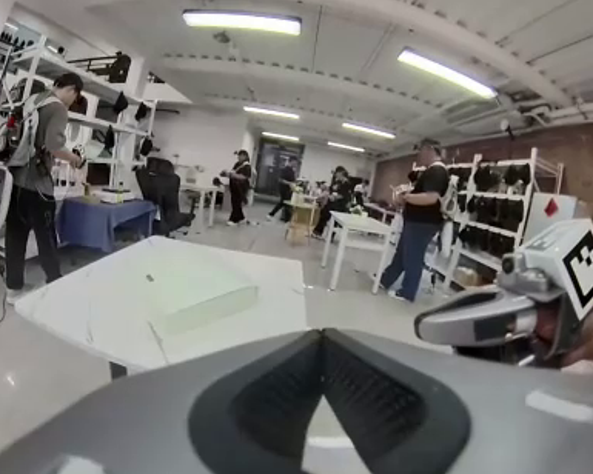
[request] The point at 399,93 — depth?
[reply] Approximately 3.25m.
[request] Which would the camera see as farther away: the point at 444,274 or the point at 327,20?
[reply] The point at 444,274.
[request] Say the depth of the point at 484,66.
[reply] Approximately 1.79m.
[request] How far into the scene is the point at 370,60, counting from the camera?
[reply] Approximately 2.54m.
